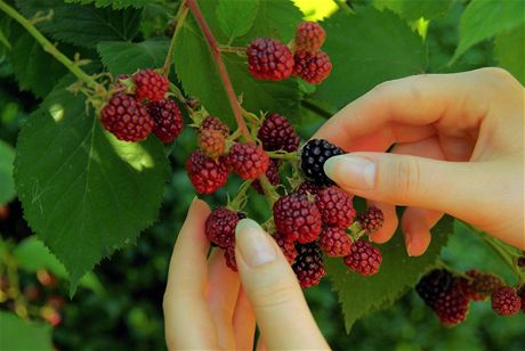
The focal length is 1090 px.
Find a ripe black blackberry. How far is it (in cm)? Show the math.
Pixel: (317, 160)
Endpoints: (315, 182), (322, 139)
Span in the image = √((322 − 315)² + (182 − 139)²) = 44 px
Real span ≈ 1.7 cm
Depth = focal length × real span ÷ span in the image = 1090 × 1.7 ÷ 44 = 42.1 cm
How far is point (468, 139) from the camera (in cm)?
53.0
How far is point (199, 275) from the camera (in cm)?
45.0
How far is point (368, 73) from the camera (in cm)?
53.4
